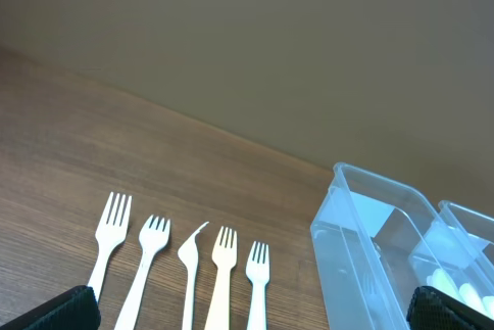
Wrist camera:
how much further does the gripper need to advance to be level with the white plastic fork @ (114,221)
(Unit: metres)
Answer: roughly 0.212 metres
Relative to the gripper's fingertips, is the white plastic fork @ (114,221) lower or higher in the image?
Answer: higher
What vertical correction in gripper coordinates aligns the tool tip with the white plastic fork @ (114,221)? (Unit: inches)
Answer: down 4.2 inches
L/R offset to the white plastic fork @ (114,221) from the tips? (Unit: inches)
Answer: left 5.6 inches
